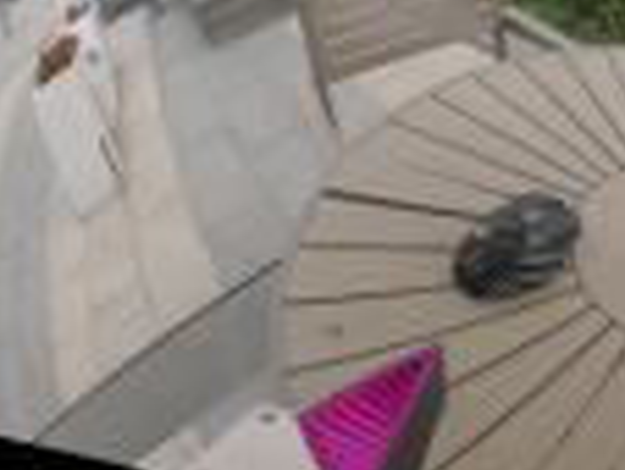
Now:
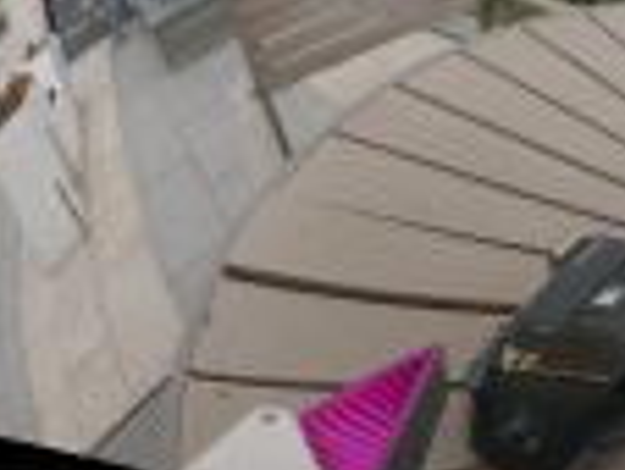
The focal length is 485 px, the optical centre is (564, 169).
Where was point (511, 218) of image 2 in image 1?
[489, 177]
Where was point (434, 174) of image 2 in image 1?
[450, 150]
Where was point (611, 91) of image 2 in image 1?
[562, 110]
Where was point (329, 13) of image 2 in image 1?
[376, 26]
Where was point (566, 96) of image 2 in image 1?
[534, 112]
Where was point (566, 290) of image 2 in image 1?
[505, 205]
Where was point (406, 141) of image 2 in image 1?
[435, 130]
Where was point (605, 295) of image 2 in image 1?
[522, 209]
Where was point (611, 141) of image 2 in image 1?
[554, 140]
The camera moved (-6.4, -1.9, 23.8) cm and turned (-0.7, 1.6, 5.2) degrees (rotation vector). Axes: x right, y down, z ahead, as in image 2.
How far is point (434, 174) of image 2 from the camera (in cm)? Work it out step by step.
Same point in image 1: (450, 150)
Lens distortion: small
Without the rotation = (450, 150) rotated by (0.7, -1.6, -5.2) degrees = (434, 155)
Parallax in y = 155 - 174 = -19 px
Pixels from centre = 155 - 169 = -14 px
Depth = (focal length * move down - pixels from centre * move ahead) / parallax = (485 * (-1.9) - (-14) * 23.8) / (-19) = (-921.5 - (-333.2)) / (-19) = -588.3 / (-19) = 31.0 cm
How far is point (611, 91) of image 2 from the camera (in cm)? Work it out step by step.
Same point in image 1: (562, 110)
Lens distortion: small
Without the rotation = (562, 110) rotated by (0.7, -1.6, -5.2) degrees = (543, 105)
Parallax in x = 543 - 611 = -68 px
Pixels from centre = 543 - 564 = -21 px
Depth = (focal length * move right - pixels from centre * move ahead) / parallax = (485 * (-6.4) - (-21) * 23.8) / (-68) = (-3104 - (-499.8)) / (-68) = -2604.2 / (-68) = 38.3 cm
